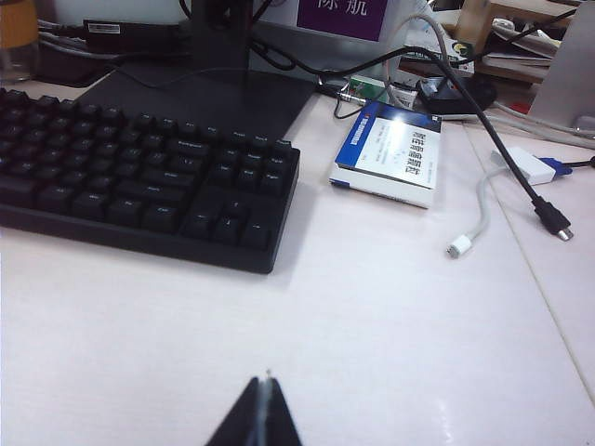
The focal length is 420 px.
(1) how much deeper in the frame is pixel (297, 158) than pixel (123, 255)
[centimeters]
Solution: approx. 7.0 centimetres
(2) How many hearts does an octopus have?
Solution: Three hearts
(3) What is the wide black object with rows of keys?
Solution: It is a computer keyboard.
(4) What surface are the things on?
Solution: A white desk
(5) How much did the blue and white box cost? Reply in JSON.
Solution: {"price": null, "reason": "can't tell from the photo"}
